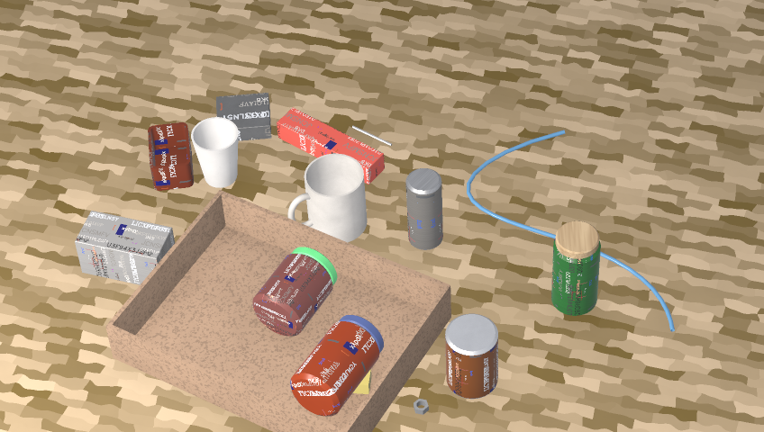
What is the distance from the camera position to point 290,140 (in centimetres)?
311.0

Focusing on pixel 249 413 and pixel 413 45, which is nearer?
pixel 249 413

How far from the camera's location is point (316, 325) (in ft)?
9.401

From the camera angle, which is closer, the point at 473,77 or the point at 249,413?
the point at 249,413

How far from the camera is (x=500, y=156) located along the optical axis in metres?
3.075

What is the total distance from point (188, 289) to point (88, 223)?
7.09 inches

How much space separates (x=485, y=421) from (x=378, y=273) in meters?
0.288

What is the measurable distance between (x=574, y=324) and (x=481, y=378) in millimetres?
199

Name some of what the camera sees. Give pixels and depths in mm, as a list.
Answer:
- jar (295,292): 2805 mm
- cup (217,150): 2982 mm

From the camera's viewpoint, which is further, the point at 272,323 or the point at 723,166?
the point at 723,166

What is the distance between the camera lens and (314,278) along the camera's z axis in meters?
2.828

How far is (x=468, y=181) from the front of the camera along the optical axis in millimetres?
3041

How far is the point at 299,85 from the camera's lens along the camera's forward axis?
3205mm

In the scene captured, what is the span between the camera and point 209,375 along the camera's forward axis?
272.8 cm

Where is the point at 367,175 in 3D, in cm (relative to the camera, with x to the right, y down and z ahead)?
(-2.3, -6.4, 303.6)

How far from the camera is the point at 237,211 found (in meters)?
2.960

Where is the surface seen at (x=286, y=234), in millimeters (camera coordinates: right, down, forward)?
(-143, 28, 2932)

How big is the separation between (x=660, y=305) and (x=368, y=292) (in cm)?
43.4
